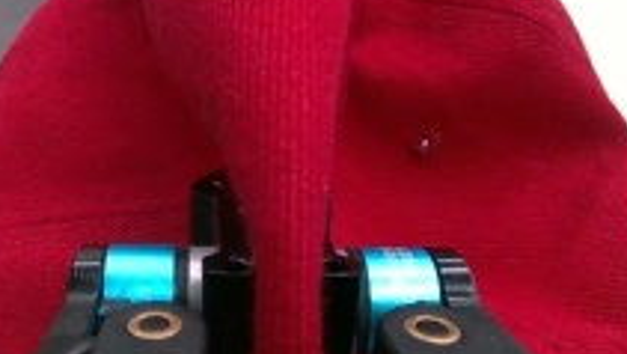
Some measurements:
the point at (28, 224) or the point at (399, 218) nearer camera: The point at (28, 224).
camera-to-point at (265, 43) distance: 93mm.
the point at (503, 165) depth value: 172mm.
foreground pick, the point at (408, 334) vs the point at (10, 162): The point at (408, 334).
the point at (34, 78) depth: 152mm.
